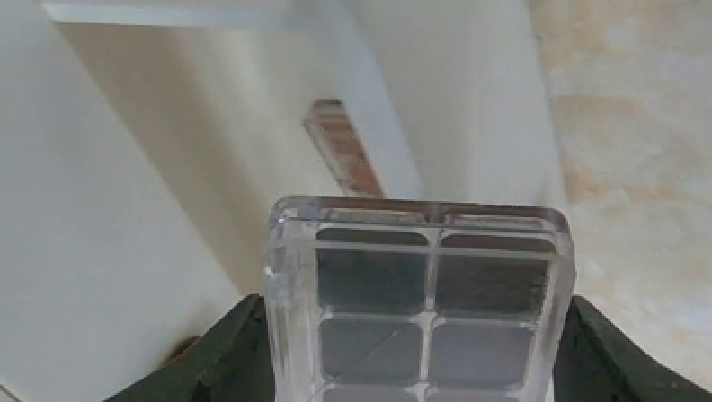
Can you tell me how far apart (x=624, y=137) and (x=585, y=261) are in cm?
7.3

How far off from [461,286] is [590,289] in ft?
0.675

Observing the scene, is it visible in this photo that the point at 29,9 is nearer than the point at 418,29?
No

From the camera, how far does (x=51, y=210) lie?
22.3 centimetres

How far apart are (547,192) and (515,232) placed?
0.480ft

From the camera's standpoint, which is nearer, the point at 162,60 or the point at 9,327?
the point at 9,327

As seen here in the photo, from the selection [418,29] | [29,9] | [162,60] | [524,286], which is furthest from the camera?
[162,60]

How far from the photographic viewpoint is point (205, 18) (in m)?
0.182

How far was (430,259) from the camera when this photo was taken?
0.127m

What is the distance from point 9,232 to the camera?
8.43 inches

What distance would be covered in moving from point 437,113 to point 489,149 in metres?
0.034

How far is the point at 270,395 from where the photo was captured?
13.3 cm

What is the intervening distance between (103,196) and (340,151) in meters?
0.098

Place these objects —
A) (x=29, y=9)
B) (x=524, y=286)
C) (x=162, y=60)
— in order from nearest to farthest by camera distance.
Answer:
(x=524, y=286)
(x=29, y=9)
(x=162, y=60)

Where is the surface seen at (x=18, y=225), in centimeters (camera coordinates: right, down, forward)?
(-9.0, 0.7, 21.7)

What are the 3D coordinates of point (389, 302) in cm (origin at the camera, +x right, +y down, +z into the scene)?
(0.6, 1.8, 13.4)

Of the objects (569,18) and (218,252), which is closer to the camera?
(569,18)

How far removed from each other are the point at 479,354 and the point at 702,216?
15.3cm

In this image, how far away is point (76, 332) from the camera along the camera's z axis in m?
0.235

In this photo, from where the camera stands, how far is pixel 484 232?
0.125 m

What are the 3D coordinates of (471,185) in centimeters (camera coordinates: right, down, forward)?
(3.2, -0.4, 20.9)

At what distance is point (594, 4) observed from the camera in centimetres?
21.8

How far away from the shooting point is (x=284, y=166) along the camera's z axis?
13.17 inches
